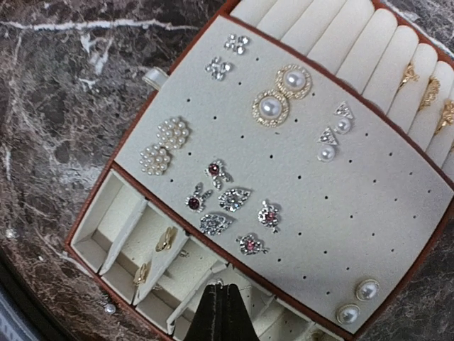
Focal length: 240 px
- left or right: which way does the cream tray at (363, 214) go to reach the jewelry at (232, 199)?
[a] left [b] right
- a
- To place the cream tray at (363, 214) at the sparkly silvery stud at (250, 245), which direction across the image would it travel, left or right?
[a] right [b] left
- b
